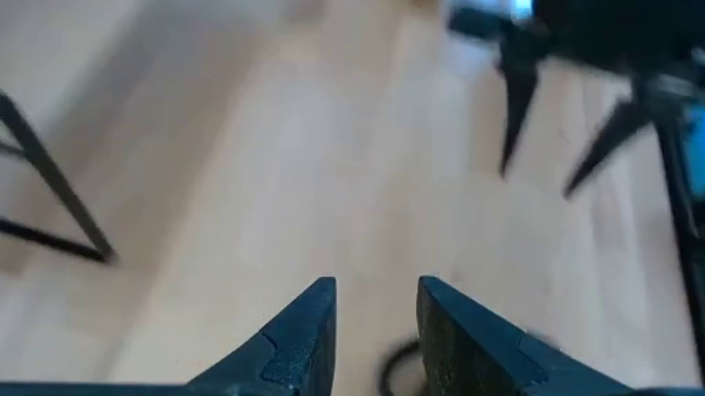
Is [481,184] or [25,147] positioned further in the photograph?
[481,184]

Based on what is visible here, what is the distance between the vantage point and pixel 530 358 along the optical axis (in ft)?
0.217

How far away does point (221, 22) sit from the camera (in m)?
0.487

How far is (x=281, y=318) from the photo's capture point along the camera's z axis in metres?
0.079

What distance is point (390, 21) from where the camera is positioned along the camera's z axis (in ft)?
1.793

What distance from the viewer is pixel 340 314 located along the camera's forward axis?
1.159 feet

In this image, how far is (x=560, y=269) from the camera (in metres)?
0.421

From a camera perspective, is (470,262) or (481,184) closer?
(470,262)

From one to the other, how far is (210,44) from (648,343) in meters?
0.514

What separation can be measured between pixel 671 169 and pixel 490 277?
290 millimetres

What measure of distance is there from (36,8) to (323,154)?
244 millimetres

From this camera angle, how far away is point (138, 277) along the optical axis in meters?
0.333

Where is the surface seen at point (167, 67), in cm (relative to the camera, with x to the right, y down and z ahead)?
(-18.6, -13.0, 44.0)

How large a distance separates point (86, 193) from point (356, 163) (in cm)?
23.8

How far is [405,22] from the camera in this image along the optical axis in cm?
55.2

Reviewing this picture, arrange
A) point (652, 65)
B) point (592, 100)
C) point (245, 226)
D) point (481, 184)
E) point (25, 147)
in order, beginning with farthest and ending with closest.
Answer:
point (592, 100)
point (481, 184)
point (245, 226)
point (652, 65)
point (25, 147)

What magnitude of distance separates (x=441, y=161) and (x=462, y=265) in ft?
0.367

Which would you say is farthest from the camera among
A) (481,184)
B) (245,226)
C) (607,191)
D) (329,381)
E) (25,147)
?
(607,191)

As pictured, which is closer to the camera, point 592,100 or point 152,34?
point 152,34

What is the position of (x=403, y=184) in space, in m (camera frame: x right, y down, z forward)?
(0.048, -0.013, 0.430)

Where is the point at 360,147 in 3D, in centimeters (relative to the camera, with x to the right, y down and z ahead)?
(0.7, -5.0, 44.2)

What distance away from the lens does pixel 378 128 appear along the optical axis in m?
0.459

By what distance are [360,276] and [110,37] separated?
0.248 m
